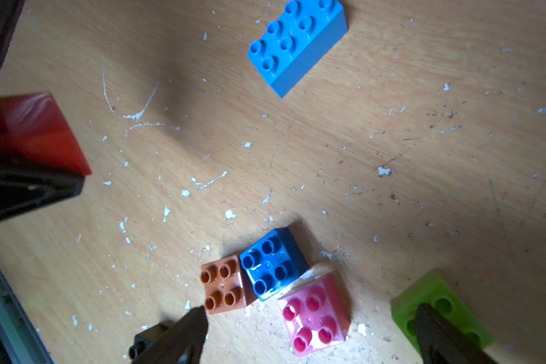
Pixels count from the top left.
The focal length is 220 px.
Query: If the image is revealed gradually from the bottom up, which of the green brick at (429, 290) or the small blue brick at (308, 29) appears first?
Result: the green brick
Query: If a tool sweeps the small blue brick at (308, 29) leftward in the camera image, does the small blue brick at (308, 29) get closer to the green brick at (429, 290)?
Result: no
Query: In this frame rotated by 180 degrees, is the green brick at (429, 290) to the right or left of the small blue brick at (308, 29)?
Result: left
